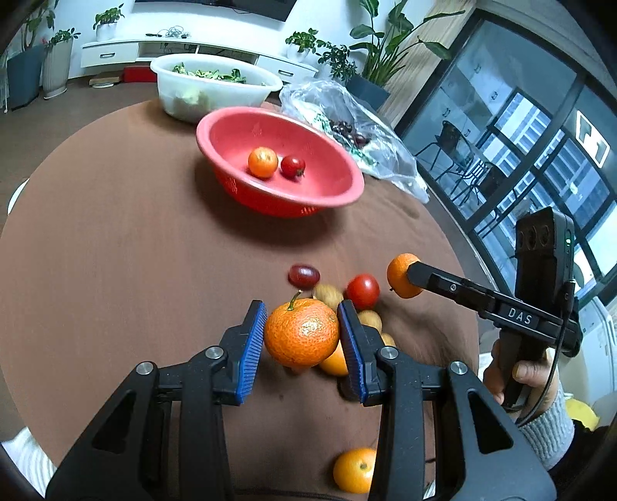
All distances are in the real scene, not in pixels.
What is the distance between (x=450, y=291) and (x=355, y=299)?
0.09 metres

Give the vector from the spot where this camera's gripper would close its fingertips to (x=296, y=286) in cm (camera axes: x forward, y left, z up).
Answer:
(8.3, 0.3, 0.0)

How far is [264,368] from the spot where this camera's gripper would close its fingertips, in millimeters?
65

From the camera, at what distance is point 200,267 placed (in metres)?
0.18

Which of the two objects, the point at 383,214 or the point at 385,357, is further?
the point at 383,214

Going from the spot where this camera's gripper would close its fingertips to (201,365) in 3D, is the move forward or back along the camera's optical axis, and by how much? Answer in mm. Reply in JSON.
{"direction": "back", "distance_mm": 62}

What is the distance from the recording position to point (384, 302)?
0.25 metres

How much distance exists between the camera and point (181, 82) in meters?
0.23

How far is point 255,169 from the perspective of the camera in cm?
26.5

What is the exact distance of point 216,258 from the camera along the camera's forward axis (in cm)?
19.5

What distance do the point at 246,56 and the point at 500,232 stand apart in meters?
3.16

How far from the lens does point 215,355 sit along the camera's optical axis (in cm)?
7.5

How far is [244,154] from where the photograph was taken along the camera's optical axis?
11.53 inches

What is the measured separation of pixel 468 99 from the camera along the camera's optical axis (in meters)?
2.02

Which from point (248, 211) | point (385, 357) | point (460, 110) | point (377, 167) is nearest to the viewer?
point (385, 357)

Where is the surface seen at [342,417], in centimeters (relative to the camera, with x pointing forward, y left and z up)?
(15.0, -3.2, -13.3)

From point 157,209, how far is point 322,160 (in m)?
0.22

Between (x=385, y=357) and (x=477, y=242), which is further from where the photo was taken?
(x=477, y=242)

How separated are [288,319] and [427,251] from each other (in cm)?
33.5

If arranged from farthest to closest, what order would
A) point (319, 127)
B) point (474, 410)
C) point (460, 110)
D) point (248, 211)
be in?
1. point (460, 110)
2. point (319, 127)
3. point (248, 211)
4. point (474, 410)

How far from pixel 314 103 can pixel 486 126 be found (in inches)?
135.98

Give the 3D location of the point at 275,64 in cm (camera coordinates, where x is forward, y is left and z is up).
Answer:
(153.6, 21.2, 150.7)

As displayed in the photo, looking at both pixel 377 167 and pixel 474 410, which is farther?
pixel 377 167

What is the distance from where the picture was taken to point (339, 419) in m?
0.15

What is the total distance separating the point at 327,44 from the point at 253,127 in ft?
6.96

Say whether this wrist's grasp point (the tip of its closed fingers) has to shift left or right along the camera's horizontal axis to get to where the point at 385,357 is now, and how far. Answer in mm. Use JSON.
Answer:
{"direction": "right", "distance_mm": 30}

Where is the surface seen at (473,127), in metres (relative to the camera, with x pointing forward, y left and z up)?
(2.287, -2.346, 1.629)
